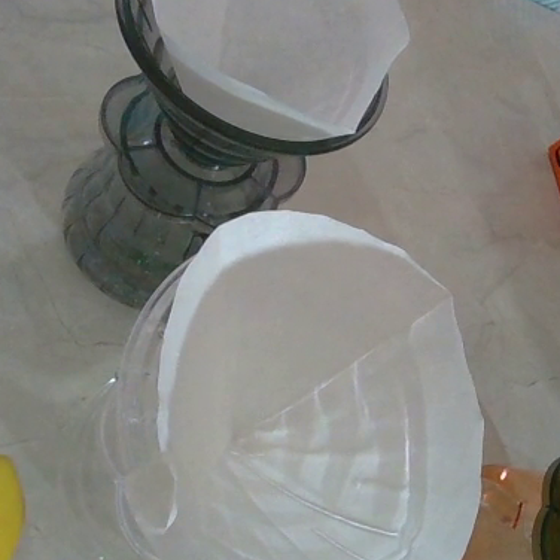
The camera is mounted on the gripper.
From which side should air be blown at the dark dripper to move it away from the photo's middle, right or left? right
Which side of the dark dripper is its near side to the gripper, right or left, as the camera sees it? right
